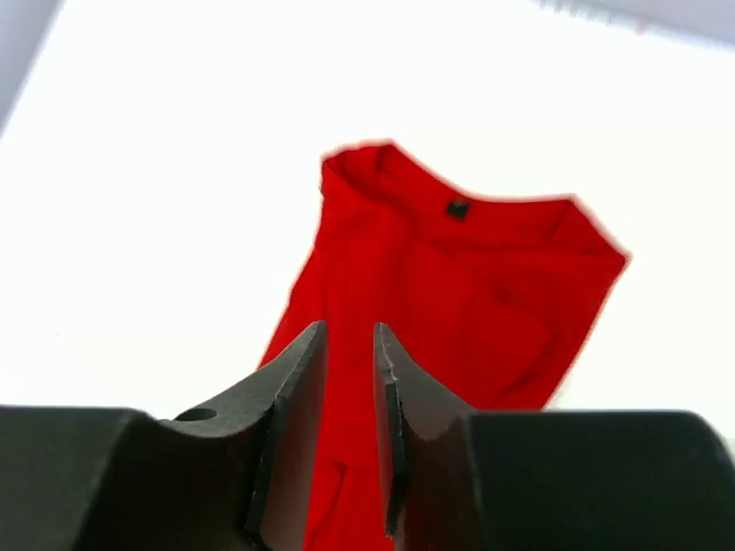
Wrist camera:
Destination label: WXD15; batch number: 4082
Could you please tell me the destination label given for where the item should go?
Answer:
The destination label is WXD15.
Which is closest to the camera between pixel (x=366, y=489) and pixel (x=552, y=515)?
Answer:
Looks like pixel (x=552, y=515).
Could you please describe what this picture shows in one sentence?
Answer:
A dark two-fingered gripper is positioned over a red garment lying on a plain white surface.
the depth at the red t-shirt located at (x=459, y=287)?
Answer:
It's 13.7 inches away.
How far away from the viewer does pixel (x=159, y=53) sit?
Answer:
About 19.6 inches.
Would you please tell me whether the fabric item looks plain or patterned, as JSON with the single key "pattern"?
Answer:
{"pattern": "plain"}
